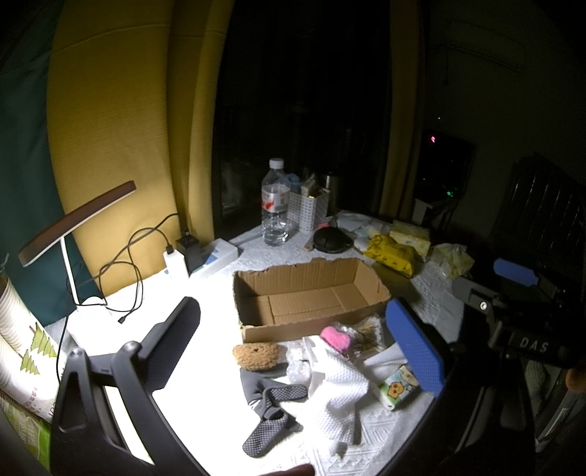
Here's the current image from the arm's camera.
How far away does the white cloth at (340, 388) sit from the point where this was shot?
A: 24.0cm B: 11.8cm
A
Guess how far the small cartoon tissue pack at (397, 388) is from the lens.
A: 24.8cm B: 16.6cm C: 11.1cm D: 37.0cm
A
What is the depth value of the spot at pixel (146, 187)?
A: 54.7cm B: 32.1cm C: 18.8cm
B
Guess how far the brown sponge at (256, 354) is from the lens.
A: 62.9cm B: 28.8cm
B
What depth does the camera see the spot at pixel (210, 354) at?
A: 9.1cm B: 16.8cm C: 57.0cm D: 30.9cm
D
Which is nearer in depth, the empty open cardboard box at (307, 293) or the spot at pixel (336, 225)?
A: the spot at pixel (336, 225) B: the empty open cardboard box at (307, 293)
B
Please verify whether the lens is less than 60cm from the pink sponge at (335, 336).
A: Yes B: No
A
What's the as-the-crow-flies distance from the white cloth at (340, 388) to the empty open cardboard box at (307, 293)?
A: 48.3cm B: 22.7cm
B
